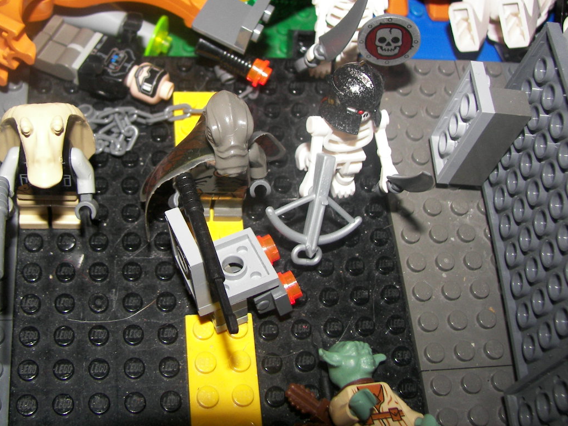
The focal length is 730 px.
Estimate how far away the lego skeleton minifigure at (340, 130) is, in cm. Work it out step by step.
Edges: (346, 63), (346, 197)
Physical span ≈ 3.3 cm
Span in the image = 197 − 63 = 134 px
Depth = focal length × physical span ÷ span in the image = 730 × 3.3 ÷ 134 = 18.0 cm
